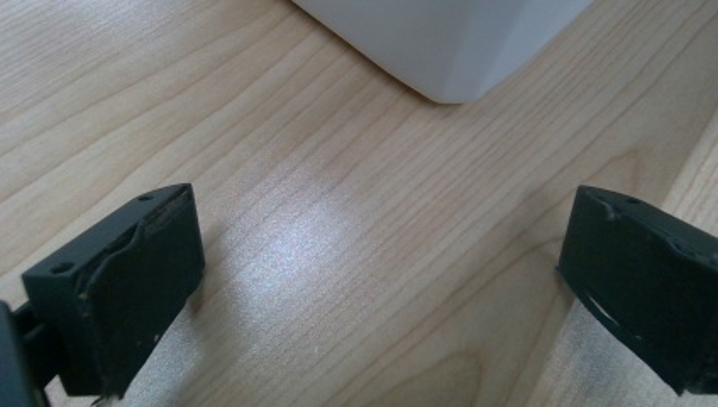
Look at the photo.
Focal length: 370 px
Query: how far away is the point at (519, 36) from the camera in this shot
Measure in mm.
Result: Estimated at 98 millimetres.
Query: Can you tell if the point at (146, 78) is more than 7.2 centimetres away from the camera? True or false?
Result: true
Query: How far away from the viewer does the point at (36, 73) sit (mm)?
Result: Roughly 123 millimetres from the viewpoint.
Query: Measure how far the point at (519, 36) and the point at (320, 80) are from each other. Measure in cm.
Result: Straight line: 6.2 centimetres.
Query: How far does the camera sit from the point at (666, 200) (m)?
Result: It's roughly 0.111 metres from the lens.
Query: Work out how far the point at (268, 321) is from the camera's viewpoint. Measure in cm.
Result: Looks like 9.5 centimetres.
